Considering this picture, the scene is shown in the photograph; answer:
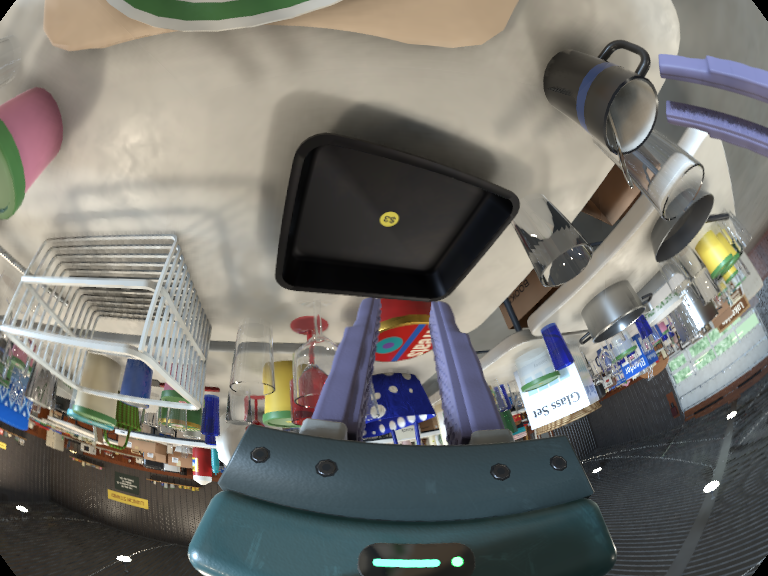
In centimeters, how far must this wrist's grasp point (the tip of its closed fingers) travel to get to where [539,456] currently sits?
12.2

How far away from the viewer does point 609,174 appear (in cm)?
105.7

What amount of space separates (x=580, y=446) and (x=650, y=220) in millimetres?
15860

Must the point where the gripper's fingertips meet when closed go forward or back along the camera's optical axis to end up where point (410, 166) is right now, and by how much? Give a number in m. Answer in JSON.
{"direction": "forward", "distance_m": 0.094}

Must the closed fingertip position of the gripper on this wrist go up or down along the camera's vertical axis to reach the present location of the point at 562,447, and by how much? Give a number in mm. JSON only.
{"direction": "down", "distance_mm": 24}

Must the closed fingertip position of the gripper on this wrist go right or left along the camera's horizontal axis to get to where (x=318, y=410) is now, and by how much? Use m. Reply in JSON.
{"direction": "left", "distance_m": 0.033}

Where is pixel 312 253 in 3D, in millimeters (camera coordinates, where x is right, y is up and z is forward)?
(-87, 42, 336)

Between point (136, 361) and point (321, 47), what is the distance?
73.1 centimetres

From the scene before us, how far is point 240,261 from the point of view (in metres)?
0.325

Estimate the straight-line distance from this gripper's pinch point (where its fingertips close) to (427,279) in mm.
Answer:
240

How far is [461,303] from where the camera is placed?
503 millimetres

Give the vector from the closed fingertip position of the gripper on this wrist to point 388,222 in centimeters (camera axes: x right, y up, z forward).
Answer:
(-0.8, 9.0, 14.9)

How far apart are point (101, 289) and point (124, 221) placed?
0.181 metres

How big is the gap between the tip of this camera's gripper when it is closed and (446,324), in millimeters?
37

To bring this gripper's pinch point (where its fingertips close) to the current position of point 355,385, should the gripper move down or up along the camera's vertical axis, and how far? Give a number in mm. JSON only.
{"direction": "down", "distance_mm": 18}

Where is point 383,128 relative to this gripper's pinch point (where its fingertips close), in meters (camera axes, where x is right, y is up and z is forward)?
(-0.013, 0.159, 0.060)

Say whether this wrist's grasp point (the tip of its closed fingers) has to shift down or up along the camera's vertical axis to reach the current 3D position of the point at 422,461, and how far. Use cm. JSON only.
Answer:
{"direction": "down", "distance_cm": 2.2}

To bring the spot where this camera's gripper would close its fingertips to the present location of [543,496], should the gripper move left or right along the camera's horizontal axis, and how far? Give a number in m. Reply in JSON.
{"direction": "right", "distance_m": 0.020}

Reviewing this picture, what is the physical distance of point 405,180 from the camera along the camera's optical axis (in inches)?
10.80

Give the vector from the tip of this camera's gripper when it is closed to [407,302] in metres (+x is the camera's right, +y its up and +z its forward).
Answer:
(0.024, -0.008, 0.267)
